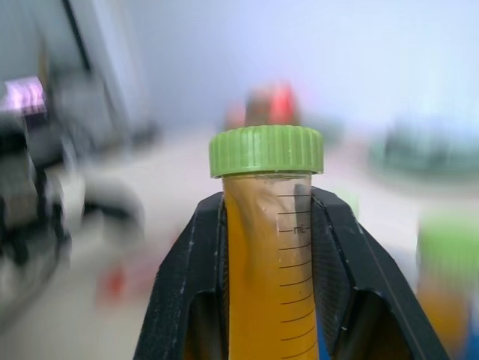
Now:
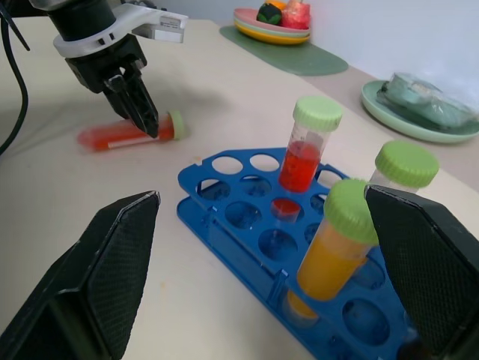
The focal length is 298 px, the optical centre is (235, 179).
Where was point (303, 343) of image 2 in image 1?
out of view
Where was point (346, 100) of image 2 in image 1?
[356, 168]
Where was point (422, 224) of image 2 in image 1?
on the gripper
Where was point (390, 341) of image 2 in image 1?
out of view
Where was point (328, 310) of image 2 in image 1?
out of view
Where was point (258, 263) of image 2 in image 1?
out of view
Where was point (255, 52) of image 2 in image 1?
hidden
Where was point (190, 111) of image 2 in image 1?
hidden
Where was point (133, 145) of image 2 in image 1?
hidden
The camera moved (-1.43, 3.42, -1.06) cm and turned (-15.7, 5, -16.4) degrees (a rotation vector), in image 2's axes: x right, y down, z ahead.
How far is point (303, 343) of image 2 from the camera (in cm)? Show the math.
Same point in image 1: out of view, so can't triangulate
Depth by eye ≈ 19.9 cm
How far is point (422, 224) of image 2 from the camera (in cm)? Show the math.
Same point in image 1: it moves with the camera, so can't triangulate
Depth by eye ≈ 7.2 cm
